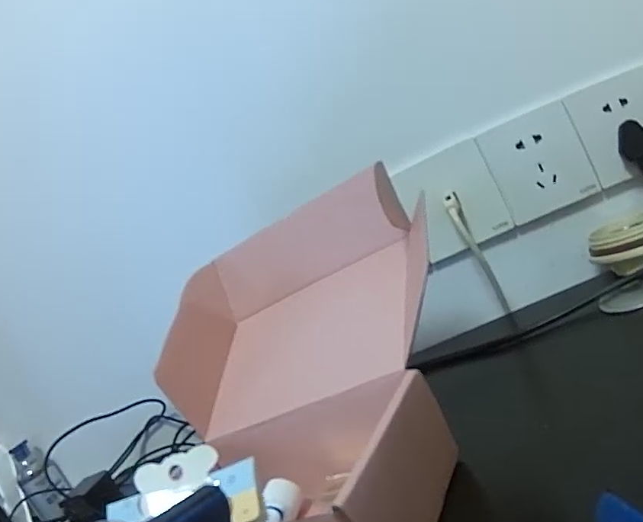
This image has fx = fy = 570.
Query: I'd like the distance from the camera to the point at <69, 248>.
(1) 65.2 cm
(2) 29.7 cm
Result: (1) 65.2 cm
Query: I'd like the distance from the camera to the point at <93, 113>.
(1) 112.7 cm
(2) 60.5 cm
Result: (2) 60.5 cm
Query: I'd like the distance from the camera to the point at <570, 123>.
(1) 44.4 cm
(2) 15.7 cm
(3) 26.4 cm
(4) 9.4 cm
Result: (1) 44.4 cm
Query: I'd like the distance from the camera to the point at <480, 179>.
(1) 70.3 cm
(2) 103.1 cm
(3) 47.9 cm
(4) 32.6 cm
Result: (3) 47.9 cm
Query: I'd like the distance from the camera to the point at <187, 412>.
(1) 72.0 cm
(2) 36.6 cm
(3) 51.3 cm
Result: (2) 36.6 cm
